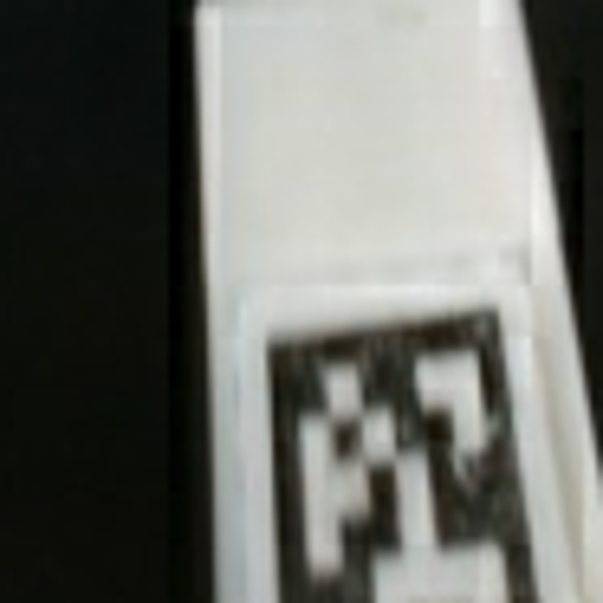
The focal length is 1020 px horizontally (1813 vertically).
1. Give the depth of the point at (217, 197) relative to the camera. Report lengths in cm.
8.4
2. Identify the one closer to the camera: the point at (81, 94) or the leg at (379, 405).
leg at (379, 405)
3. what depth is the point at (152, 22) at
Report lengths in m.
0.135
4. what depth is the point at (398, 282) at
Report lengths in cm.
8.6
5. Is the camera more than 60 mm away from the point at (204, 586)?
yes
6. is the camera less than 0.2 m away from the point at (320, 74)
yes
